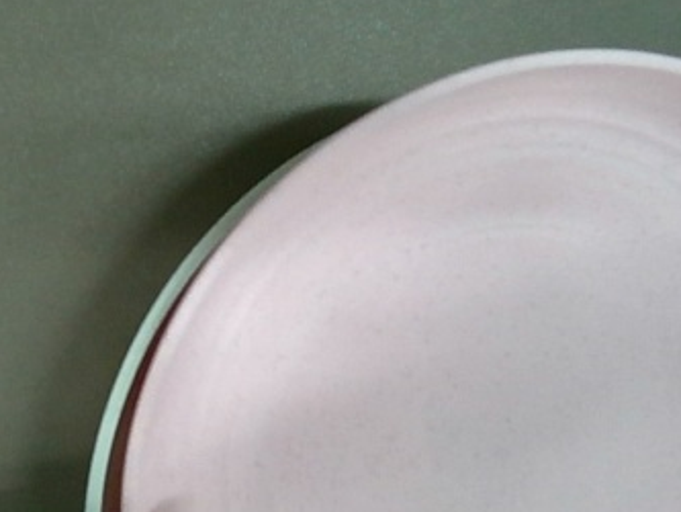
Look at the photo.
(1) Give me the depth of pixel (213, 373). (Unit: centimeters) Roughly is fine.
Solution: 17 centimeters
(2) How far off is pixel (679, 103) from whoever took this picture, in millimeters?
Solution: 192 millimeters
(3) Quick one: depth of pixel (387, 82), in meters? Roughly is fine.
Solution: 0.20 meters
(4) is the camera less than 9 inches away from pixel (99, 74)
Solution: Yes
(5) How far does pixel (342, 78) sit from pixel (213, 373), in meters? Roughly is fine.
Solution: 0.08 meters
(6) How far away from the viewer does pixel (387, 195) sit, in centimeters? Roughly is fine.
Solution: 18 centimeters
